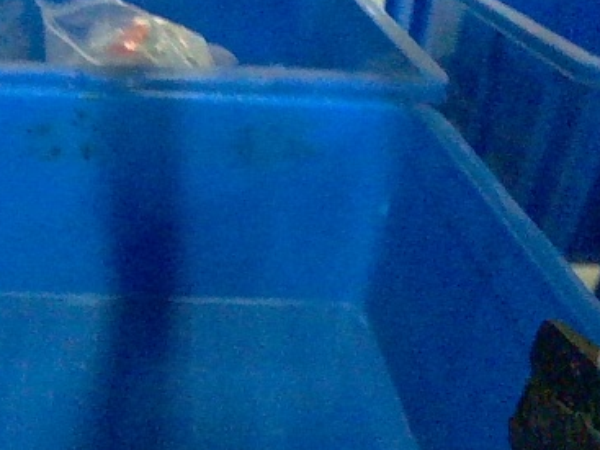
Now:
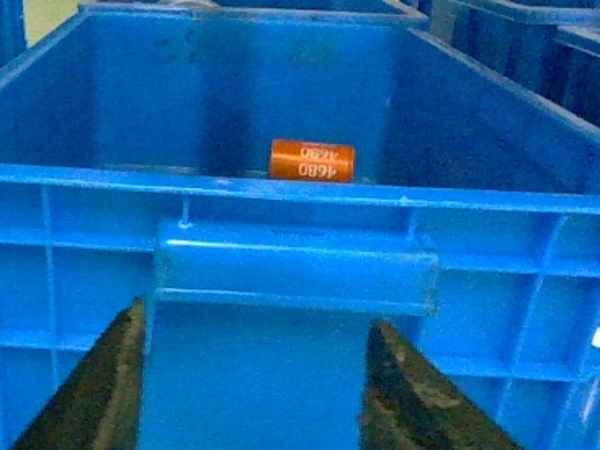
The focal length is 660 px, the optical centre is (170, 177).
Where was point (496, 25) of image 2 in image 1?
[535, 68]
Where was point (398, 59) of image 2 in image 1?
[398, 156]
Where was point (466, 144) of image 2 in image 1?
hidden
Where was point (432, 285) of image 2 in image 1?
out of view
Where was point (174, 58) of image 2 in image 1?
[58, 151]
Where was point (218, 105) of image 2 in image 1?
[130, 214]
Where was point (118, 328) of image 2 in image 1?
on the gripper
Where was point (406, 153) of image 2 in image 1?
[409, 322]
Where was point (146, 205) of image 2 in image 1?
out of view
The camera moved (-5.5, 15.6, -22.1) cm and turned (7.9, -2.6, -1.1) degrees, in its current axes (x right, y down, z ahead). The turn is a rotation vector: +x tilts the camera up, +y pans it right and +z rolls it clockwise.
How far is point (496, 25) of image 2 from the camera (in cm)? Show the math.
Match in image 1: (535, 68)
Lens distortion: small
Corrected for the turn = (535, 68) rotated by (-7.9, 2.6, 1.1) degrees = (571, 166)
Disparity in y = 166 − 25 = 141 px
Pixels from centre = 166 − 177 = -11 px
Depth = (focal length × move down − pixels from centre × move ahead) / disparity = (660 × 15.6 − (-11) × (-22.1)) / 141 = (10296 − 243.1) / 141 = 10052.9 / 141 = 71.3 cm
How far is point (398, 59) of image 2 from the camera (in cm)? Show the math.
Match in image 1: (398, 156)
Lens distortion: small
Corrected for the turn = (398, 156) rotated by (-7.9, 2.6, 1.1) degrees = (433, 252)
Disparity in y = 252 − 59 = 193 px
Pixels from centre = 252 − 177 = 75 px
Depth = (focal length × move down − pixels from centre × move ahead) / disparity = (660 × 15.6 − 75 × (-22.1)) / 193 = (10296 − (-1657.5)) / 193 = 11953.5 / 193 = 61.9 cm
